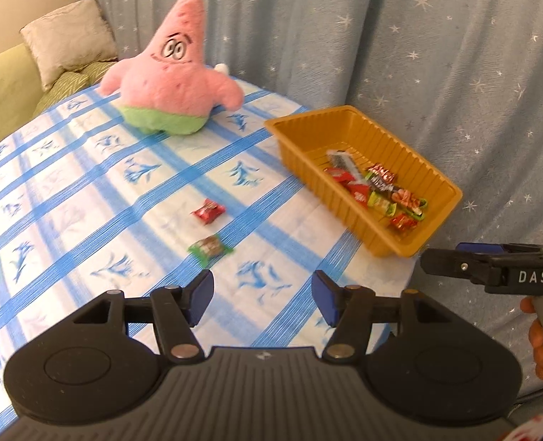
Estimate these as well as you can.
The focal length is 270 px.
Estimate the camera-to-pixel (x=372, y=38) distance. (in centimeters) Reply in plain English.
It's roughly 42.3 cm from the lens.

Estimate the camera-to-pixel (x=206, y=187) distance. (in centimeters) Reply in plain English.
It's roughly 35.9 cm from the lens.

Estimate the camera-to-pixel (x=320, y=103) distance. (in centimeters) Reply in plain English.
It's roughly 52.1 cm from the lens.

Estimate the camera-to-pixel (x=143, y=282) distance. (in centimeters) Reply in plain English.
It's roughly 26.3 cm from the lens.

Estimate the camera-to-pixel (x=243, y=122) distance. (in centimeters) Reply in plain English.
It's roughly 47.9 cm from the lens.

